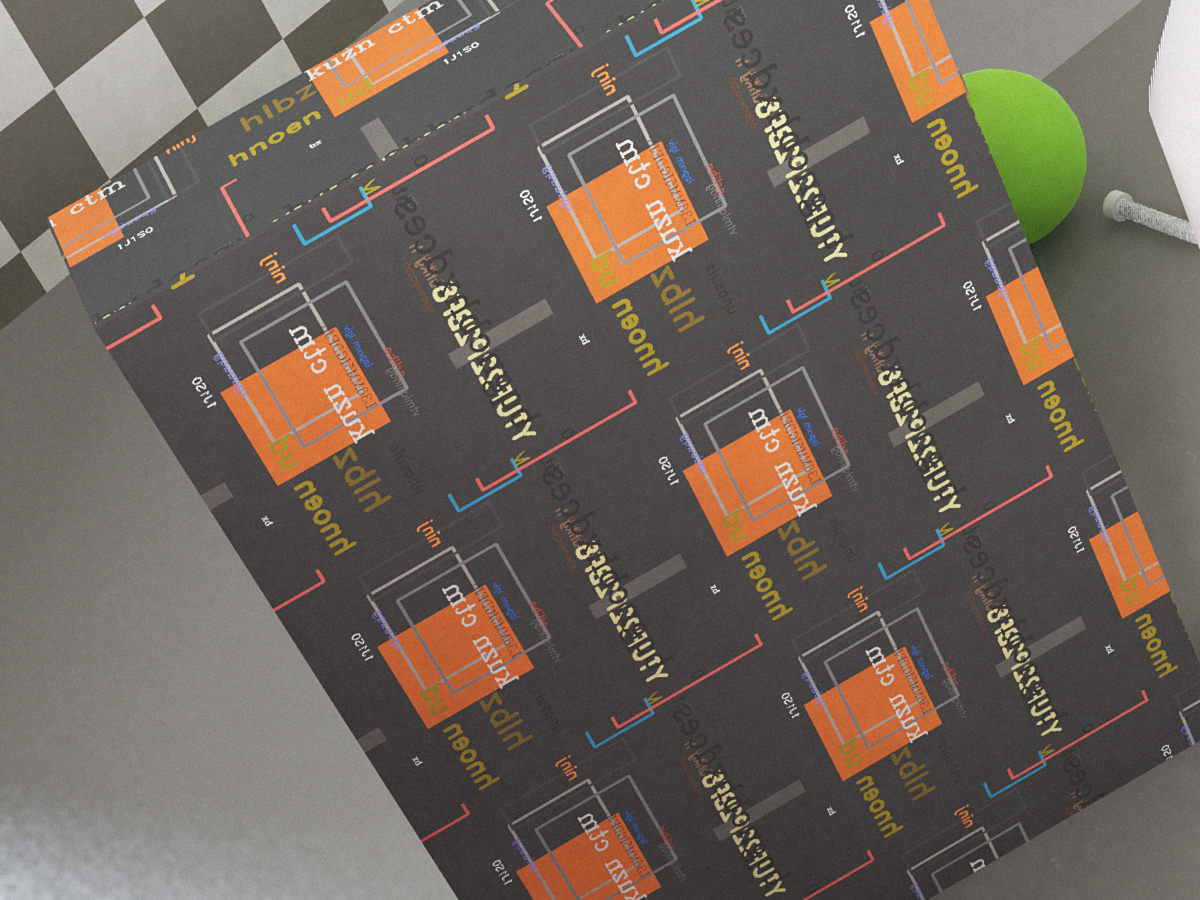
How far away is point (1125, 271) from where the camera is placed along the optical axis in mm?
1082

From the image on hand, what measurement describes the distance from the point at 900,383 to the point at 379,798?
0.282 m

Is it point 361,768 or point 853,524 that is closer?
point 853,524

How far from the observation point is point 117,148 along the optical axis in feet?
4.557

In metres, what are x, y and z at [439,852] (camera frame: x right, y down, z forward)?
(-0.040, 0.100, 0.856)

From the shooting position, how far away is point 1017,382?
84.1cm

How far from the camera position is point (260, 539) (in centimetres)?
79.1

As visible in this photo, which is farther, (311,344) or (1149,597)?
(1149,597)

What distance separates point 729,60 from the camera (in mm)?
767

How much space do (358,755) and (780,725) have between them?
225 millimetres

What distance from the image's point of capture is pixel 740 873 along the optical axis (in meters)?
0.893

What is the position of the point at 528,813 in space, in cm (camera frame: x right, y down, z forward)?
(-1.8, 9.1, 85.9)

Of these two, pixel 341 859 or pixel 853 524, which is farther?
pixel 341 859

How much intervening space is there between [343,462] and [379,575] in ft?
0.110

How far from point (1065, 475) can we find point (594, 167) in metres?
0.164

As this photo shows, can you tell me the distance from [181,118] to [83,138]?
0.148 ft

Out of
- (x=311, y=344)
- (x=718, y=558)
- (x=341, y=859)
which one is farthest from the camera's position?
(x=341, y=859)

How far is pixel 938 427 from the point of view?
33.06 inches

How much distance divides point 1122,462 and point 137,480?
375 millimetres

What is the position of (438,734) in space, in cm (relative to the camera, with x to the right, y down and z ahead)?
(-3.9, 6.9, 83.7)

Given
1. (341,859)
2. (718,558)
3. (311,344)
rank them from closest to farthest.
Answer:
(311,344), (718,558), (341,859)

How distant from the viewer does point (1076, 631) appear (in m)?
0.889

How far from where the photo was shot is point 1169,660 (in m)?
0.905
